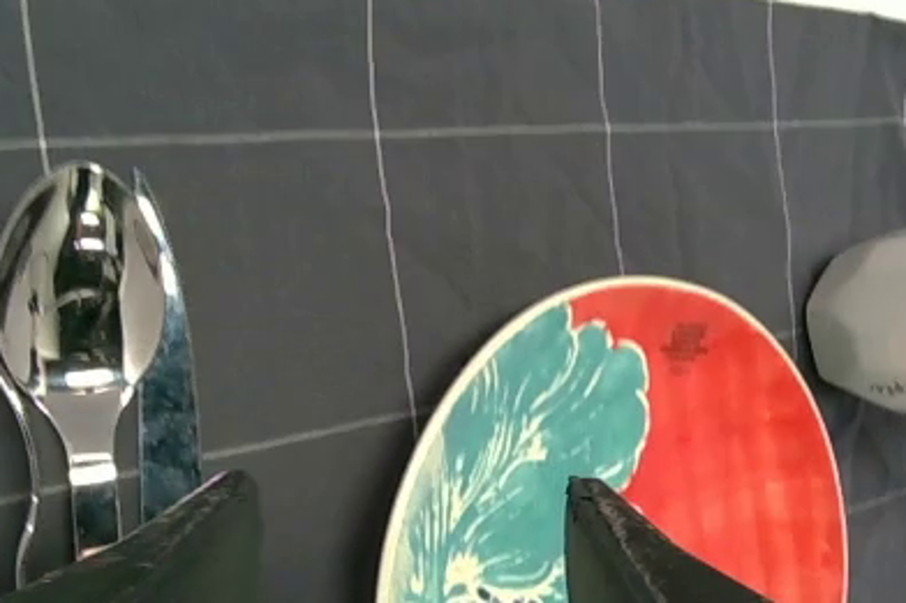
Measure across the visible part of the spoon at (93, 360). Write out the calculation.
Actual size ≈ 3.5 cm
Edges: (3, 360), (151, 360)
Size in the image = 151 - 3 = 148 px
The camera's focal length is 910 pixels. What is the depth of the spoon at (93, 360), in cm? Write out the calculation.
Distance from the camera = focal length × actual size / size in the image = 910 × 3.5 / 148 = 21.5 cm
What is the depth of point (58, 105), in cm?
23.0
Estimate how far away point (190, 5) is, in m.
0.25
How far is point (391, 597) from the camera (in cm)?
25.7
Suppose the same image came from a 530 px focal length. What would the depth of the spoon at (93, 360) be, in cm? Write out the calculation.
Distance from the camera = focal length × actual size / size in the image = 530 × 3.5 / 148 = 12.5 cm
